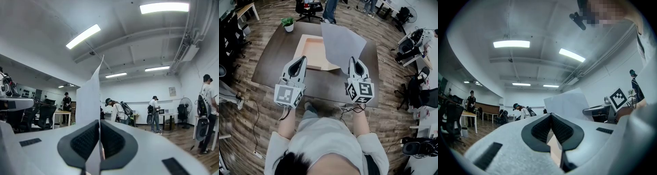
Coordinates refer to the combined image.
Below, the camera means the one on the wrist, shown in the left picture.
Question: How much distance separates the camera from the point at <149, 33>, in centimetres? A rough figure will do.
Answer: Looks like 182 centimetres.

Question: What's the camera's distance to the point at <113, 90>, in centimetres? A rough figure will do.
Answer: Somewhere near 504 centimetres.

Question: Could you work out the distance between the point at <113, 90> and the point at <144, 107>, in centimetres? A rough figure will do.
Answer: 247 centimetres or so.

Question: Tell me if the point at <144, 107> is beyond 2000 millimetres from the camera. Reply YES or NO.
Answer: YES

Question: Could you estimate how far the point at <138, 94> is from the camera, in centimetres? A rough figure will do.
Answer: Around 423 centimetres.

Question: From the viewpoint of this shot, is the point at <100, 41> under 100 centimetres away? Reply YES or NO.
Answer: NO

